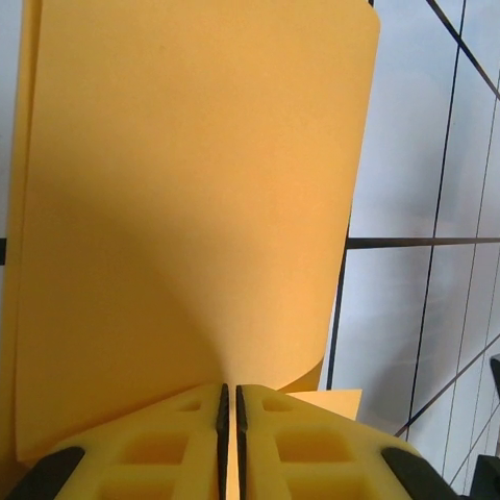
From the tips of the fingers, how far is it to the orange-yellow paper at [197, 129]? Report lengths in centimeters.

Estimated at 6.1 cm.

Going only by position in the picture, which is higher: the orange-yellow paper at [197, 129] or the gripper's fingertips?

In the picture, the orange-yellow paper at [197, 129] appears higher than the gripper's fingertips.

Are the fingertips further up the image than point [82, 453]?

Yes.

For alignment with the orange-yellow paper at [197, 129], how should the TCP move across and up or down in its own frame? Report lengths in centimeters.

Move 0.7 cm to the left and 5.7 cm up.

